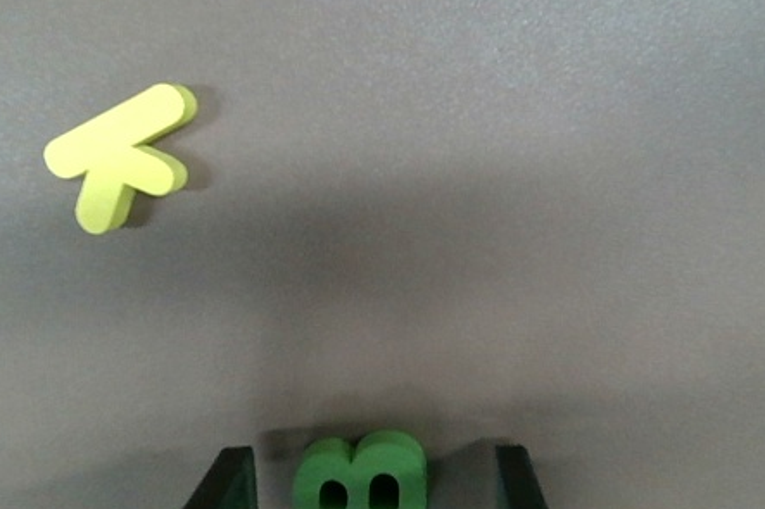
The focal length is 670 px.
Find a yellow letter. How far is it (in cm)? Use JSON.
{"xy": [123, 154], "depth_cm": 14.0}
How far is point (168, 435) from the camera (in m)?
0.160
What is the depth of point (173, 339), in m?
0.155
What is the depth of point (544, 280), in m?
0.149
